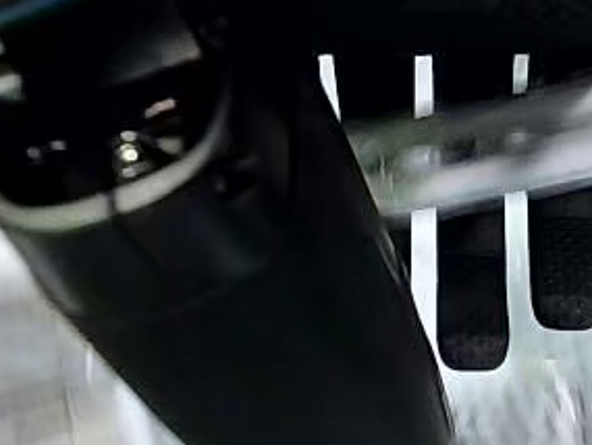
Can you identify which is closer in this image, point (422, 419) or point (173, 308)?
point (173, 308)

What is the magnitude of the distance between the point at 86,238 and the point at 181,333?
0.013 m

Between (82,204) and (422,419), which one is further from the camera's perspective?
(422,419)

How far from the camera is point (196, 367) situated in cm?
6.4

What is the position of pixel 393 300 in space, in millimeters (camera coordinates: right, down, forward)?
(11, 9, 71)

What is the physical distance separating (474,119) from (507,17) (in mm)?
41

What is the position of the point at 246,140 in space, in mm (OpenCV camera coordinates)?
(-4, -7, 55)

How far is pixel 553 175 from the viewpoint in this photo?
0.322ft

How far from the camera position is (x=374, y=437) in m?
0.076

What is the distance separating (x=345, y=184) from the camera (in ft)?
0.210

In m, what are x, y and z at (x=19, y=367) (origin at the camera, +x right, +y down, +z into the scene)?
(-0.304, 0.164, 0.783)

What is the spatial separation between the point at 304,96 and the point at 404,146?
0.048m

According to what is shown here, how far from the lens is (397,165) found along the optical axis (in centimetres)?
10.5

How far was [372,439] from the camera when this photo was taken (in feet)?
0.250

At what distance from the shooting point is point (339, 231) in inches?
2.47

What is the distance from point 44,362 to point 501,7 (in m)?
0.794

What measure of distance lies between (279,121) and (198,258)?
0.045 feet

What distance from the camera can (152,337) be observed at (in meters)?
0.062

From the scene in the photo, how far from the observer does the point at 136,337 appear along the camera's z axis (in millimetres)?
62
